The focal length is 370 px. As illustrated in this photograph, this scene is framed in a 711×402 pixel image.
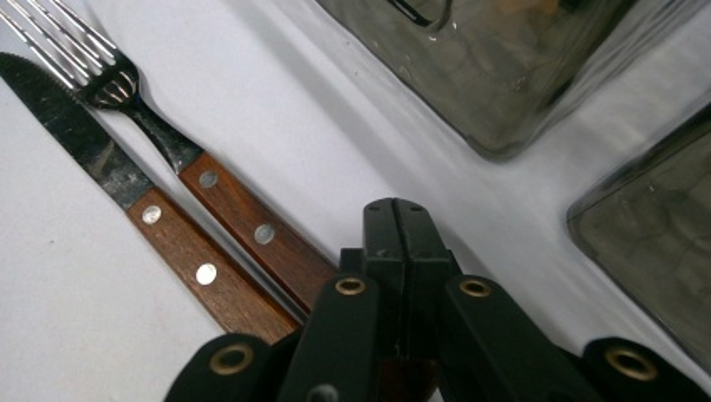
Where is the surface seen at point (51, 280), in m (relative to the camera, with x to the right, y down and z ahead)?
(-0.096, 0.025, 0.114)

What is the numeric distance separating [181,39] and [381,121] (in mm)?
90

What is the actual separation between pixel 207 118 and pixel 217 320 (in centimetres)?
7.3

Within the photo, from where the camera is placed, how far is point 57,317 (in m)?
0.11

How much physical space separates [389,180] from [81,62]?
13.3cm

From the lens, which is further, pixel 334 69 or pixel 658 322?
pixel 334 69

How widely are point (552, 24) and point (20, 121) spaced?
7.03 inches

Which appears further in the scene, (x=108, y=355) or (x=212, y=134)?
(x=212, y=134)

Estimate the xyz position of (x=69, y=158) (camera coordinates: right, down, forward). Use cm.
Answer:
(-10.2, -1.5, 13.0)

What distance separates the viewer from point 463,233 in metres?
0.11

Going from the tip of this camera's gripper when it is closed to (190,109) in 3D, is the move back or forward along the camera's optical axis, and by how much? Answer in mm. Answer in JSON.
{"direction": "forward", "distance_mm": 22}

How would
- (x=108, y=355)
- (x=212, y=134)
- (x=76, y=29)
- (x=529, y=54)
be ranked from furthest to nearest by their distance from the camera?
(x=76, y=29)
(x=212, y=134)
(x=108, y=355)
(x=529, y=54)

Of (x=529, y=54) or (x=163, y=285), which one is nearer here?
(x=529, y=54)

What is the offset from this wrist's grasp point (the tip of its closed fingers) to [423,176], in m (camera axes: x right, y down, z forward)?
(0.014, -0.015, 0.007)

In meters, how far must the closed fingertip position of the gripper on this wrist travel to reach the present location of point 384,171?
0.02

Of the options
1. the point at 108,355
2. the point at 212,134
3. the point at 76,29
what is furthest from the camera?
the point at 76,29

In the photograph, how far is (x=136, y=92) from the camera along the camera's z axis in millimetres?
137

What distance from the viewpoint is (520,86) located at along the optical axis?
0.09 metres

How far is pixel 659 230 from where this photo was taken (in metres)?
0.08

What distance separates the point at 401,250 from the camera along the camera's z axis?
0.08m

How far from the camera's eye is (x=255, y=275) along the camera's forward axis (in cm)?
11.1

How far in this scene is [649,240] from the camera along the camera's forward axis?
0.09 m

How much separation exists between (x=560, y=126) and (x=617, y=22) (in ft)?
0.19

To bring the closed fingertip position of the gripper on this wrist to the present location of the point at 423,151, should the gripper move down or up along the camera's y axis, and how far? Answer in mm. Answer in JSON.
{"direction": "up", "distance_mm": 23}

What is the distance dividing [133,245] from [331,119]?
7.7 centimetres

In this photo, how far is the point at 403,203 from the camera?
3.97 inches

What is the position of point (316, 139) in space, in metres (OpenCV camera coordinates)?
(-0.013, -0.021, 0.127)
